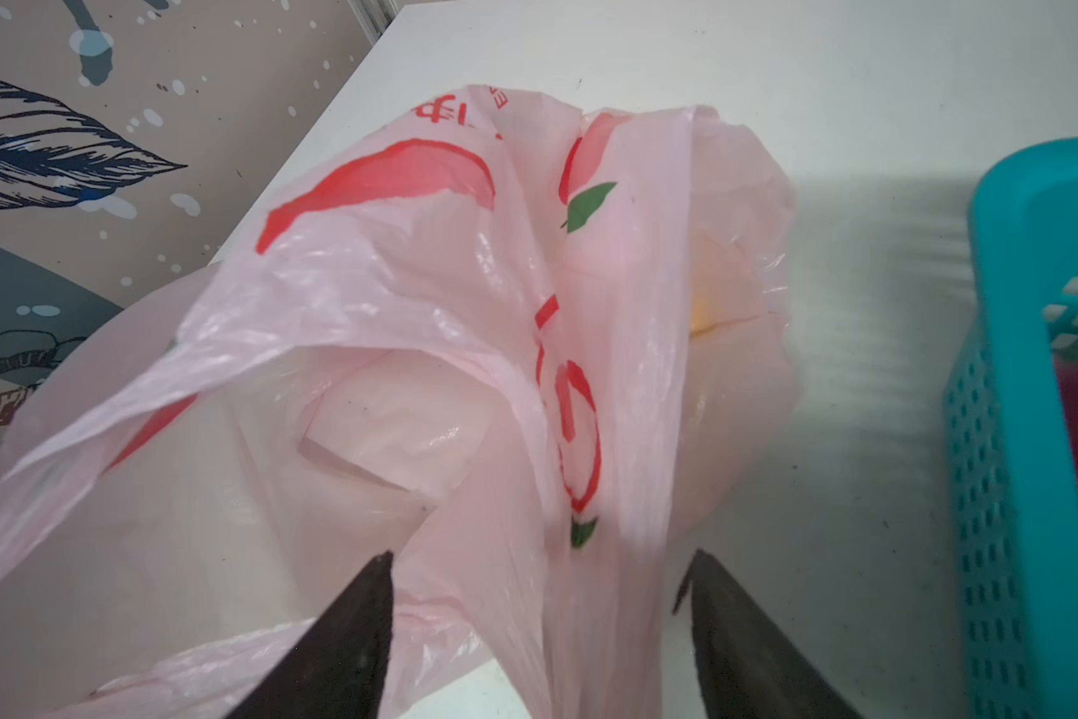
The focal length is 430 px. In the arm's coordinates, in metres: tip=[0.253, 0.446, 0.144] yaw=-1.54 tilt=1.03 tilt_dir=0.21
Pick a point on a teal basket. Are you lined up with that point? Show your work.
Teal basket: at (1021, 598)
Spot straight below the gripper: (617, 591)
Gap right in the picture ≈ 0.104 m
Gap up in the picture ≈ -0.005 m
Picture right, in the arm's axes = (cos(yaw), sin(yaw)) = (cos(-1.54), sin(-1.54)) = (0.031, -1.000)
Picture up, in the arm's axes = (-sin(yaw), cos(yaw)) = (1.000, 0.031)
Move = gap right · picture right + gap up · picture up = 0.104 · (0.031, -1.000) + (-0.005) · (1.000, 0.031) = (-0.002, -0.104) m
Goal = tip + move = (0.253, 0.446) + (-0.002, -0.104) = (0.251, 0.342) m
Length of the move = √((-0.002)² + (-0.104)²) = 0.104 m
Lined up (within 0.02 m)? 0.104 ≥ 0.02, so no
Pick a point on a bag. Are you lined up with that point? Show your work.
Bag: at (495, 224)
Spot straight below the gripper: (617, 591)
Gap right in the picture ≈ -0.006 m
Gap up in the picture ≈ 0.080 m
Picture right, in the arm's axes = (cos(yaw), sin(yaw)) = (cos(-1.54), sin(-1.54)) = (0.031, -1.000)
Picture up, in the arm's axes = (-sin(yaw), cos(yaw)) = (1.000, 0.031)
Move = gap right · picture right + gap up · picture up = -0.006 · (0.031, -1.000) + 0.080 · (1.000, 0.031) = (0.080, 0.008) m
Goal = tip + move = (0.253, 0.446) + (0.080, 0.008) = (0.333, 0.454) m
Length of the move = √(0.080² + 0.008²) = 0.080 m
Lined up (within 0.02 m)? 0.080 ≥ 0.02, so no
